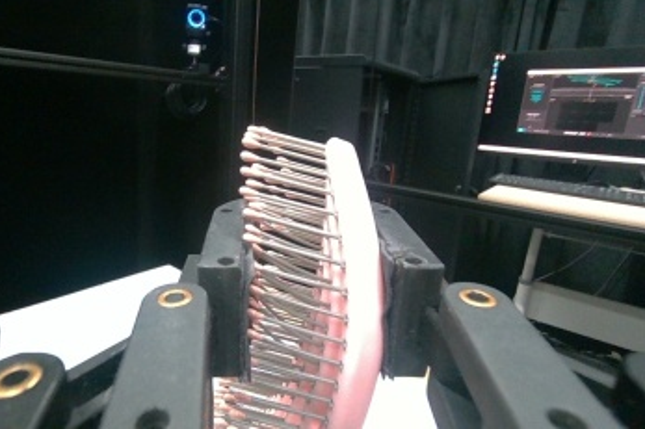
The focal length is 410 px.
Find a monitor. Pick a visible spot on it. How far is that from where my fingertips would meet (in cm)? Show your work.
Where the fingertips would meet: at (298, 230), depth ≈ 11.2 cm
Monitor: at (573, 106), depth ≈ 128.9 cm
Ahead = object depth − fingertip depth = 128.9 − 11.2 = 117.7 cm
Right of the fingertips ≈ 97.8 cm
Down from the fingertips ≈ -32.7 cm
Distance = √(ahead² + right² + down²) = √(117.7² + 97.8² + (-32.7)²) = 156.5 cm
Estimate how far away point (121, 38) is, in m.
1.235
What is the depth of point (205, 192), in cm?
159.2
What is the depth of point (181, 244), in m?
1.561
